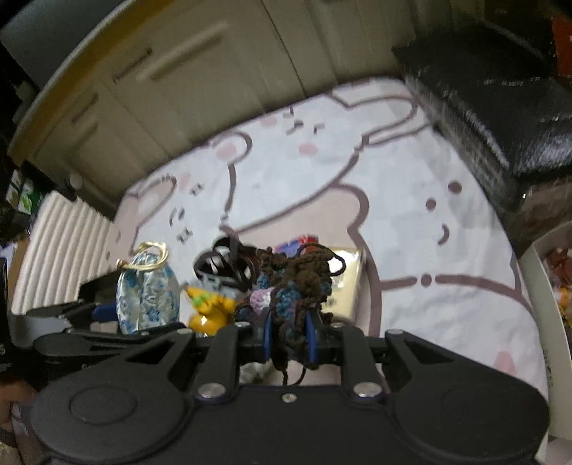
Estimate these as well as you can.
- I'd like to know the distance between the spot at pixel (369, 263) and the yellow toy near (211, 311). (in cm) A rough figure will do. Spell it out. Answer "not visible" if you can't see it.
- Nineteen centimetres
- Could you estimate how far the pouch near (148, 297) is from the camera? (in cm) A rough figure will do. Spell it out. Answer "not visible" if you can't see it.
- Twenty centimetres
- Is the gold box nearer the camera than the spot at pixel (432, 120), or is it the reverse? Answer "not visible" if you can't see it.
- The gold box
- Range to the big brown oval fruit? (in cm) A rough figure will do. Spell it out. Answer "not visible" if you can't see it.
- not visible
